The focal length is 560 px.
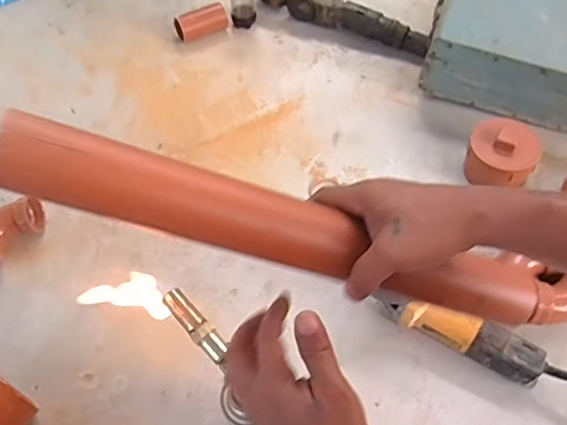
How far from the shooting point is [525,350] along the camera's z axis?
718 millimetres

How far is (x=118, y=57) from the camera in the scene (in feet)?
3.78

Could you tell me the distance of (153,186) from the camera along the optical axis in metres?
0.40

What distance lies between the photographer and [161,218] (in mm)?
406

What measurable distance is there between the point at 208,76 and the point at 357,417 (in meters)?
0.88

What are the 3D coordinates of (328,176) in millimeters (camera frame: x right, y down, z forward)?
(76, -60, 968)

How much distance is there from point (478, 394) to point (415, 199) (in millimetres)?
452

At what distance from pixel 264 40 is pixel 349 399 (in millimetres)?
934

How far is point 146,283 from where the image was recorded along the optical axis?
1.907 feet

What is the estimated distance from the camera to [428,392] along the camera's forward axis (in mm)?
749

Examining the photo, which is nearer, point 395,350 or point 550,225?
point 550,225

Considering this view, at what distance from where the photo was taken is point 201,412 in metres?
0.74

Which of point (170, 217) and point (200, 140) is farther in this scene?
point (200, 140)

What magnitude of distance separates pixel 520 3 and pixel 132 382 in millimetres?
898

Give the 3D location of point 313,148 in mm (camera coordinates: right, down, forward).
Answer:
(53, -113, 1000)

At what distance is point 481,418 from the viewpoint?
2.392ft

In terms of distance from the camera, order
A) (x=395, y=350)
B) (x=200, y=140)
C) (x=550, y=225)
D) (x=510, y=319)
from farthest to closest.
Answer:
(x=200, y=140) > (x=395, y=350) > (x=510, y=319) > (x=550, y=225)

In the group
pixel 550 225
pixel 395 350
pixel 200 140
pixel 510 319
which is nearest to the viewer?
pixel 550 225

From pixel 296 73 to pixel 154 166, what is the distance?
2.501ft

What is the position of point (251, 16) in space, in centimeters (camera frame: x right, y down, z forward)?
(-6.9, -41.0, 119.1)

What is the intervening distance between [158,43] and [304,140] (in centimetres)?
40.4

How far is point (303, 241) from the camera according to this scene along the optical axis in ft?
1.41
